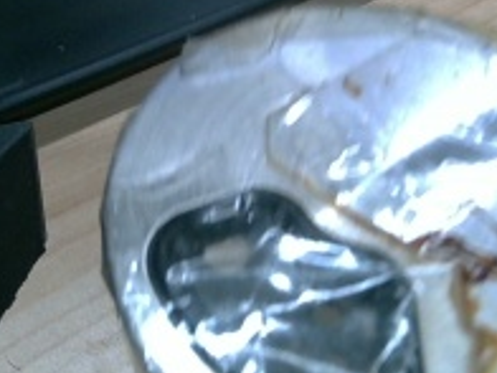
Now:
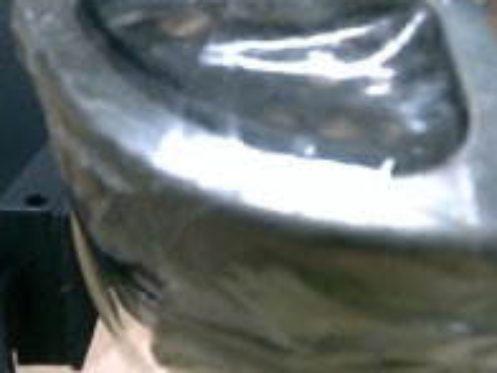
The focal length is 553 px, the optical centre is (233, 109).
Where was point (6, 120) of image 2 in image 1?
out of view
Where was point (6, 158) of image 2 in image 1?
out of view
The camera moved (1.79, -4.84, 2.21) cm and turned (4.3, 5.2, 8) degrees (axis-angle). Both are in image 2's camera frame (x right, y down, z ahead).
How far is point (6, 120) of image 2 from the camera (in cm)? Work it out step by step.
In image 1: out of view, so can't triangulate
Depth ≈ 21.6 cm
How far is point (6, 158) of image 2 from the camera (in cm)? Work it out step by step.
In image 1: out of view, so can't triangulate
Depth ≈ 20.3 cm
